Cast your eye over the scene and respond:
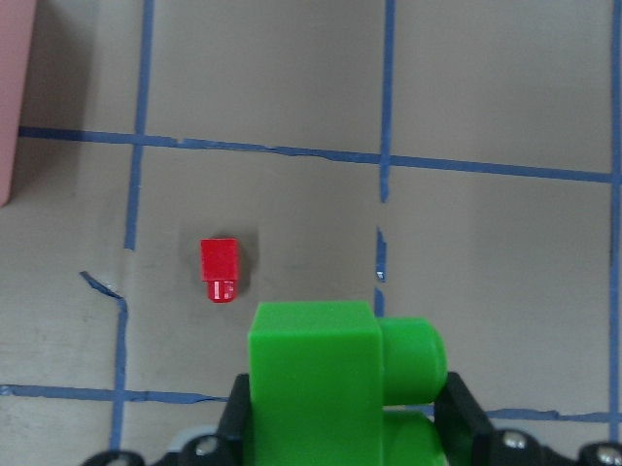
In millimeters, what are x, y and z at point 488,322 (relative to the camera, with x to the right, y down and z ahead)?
(171, 88, 441)

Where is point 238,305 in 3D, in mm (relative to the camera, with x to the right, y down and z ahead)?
(-70, 68, 427)

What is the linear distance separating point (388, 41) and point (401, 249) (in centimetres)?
20.7

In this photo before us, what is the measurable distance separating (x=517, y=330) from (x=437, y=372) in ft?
1.155

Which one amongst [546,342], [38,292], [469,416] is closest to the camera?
[469,416]

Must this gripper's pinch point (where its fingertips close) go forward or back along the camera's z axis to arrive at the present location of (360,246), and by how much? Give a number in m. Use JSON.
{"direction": "forward", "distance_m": 0.277}

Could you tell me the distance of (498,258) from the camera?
44.5cm

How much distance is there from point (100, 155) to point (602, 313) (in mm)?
512

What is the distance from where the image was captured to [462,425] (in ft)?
0.413

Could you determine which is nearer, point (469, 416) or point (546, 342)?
point (469, 416)

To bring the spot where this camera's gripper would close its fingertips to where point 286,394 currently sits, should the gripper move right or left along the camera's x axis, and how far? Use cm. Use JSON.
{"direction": "left", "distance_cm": 2.0}

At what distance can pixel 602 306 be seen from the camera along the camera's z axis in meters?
0.449

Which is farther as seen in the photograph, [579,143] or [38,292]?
[579,143]

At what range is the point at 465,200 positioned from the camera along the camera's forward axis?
446 mm

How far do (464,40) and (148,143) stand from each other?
328mm

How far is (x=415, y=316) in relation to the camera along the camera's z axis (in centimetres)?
43.7

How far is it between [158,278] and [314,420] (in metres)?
0.327

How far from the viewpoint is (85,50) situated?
1.410ft

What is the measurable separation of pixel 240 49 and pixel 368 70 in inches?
5.00

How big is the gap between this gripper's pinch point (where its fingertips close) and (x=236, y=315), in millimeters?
280

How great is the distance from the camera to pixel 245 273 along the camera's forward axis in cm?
42.9

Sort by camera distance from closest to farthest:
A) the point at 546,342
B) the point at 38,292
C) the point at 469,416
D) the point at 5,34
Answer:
the point at 469,416 < the point at 5,34 < the point at 38,292 < the point at 546,342

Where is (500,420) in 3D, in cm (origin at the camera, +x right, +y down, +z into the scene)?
(18.1, 18.2, 43.8)

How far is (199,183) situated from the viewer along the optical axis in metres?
0.430

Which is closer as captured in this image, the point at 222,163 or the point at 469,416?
the point at 469,416

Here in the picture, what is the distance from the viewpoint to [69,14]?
43.1cm

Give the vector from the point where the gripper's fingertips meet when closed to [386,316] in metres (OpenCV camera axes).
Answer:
(0.059, 0.023, 0.275)
